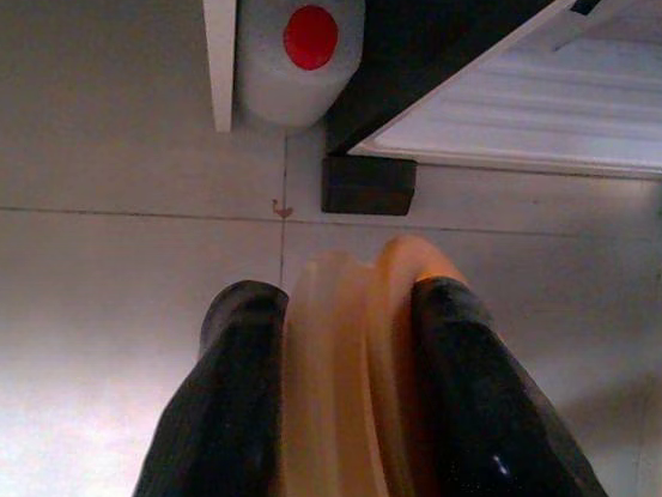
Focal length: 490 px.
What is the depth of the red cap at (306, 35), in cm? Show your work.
Real size ≈ 4.2 cm
Opposite edges: (286, 28), (335, 47)
Size in the image = √((335 - 286)² + (47 - 28)²) = 53 px
Distance = focal length · real size / size in the image = 490 · 4.2 / 53 = 38.8 cm
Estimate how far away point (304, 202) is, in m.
0.599
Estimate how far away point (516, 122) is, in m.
0.529
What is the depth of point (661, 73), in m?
0.545
